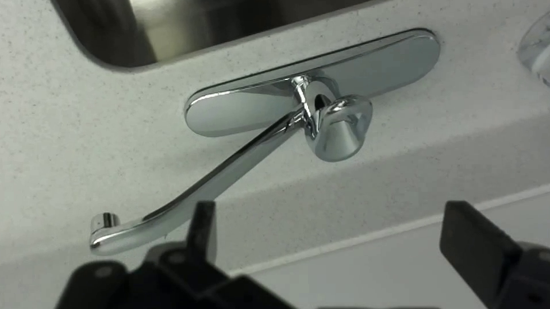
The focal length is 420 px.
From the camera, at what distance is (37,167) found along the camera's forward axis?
0.419 metres

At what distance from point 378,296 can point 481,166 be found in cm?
19.9

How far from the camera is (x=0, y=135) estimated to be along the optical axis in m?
0.382

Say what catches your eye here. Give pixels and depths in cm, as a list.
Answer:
- lever handle (340, 131): 34.7 cm

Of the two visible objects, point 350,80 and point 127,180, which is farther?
point 127,180

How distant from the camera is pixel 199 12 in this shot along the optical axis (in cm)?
47.2

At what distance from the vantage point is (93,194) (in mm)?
464

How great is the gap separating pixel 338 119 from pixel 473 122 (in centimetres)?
25.3

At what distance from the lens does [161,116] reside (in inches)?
16.14

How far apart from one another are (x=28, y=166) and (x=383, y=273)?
37.6 centimetres

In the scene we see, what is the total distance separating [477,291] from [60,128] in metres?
0.377

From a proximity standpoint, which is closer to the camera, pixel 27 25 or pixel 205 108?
pixel 27 25

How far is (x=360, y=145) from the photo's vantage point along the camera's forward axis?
0.349 m

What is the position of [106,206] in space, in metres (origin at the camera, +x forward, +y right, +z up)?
(0.481, -0.198, -0.061)

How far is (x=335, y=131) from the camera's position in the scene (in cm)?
34.7

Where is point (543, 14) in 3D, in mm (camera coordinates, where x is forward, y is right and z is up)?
(429, 258, 135)

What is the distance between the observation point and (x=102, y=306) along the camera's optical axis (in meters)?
0.092

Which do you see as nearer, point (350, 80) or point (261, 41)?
point (261, 41)
